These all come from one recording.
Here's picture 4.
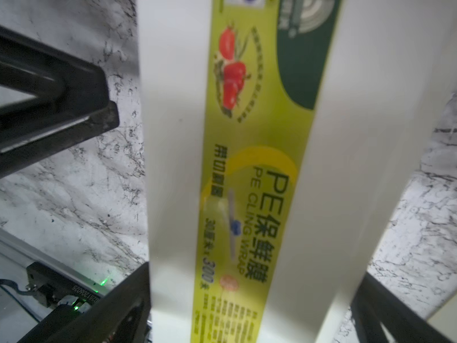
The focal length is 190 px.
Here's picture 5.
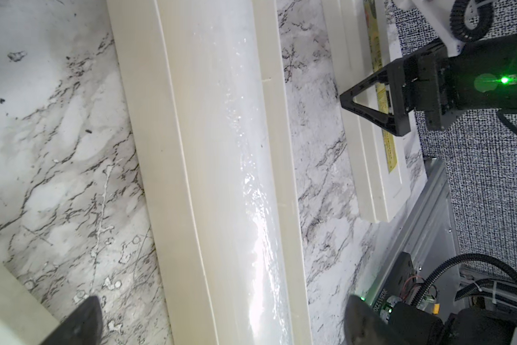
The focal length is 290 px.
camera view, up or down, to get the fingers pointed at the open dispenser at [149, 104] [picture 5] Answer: Needs to go up.
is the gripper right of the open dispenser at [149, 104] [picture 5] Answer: yep
